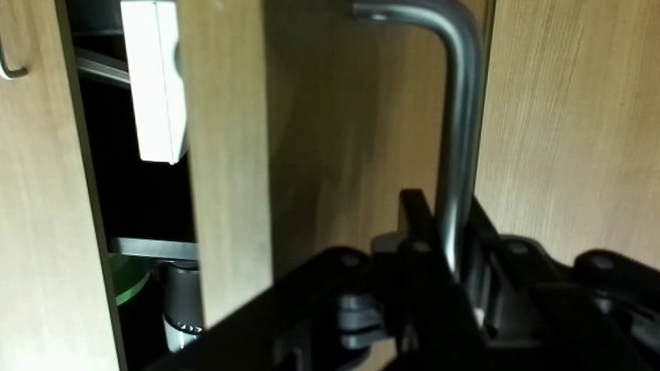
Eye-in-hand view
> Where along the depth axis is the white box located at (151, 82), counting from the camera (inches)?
It's roughly 21.6 in from the lens.
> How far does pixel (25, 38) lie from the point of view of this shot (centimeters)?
About 54.4 cm.
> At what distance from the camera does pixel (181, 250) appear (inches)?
24.8 in.
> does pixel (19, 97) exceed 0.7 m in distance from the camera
no
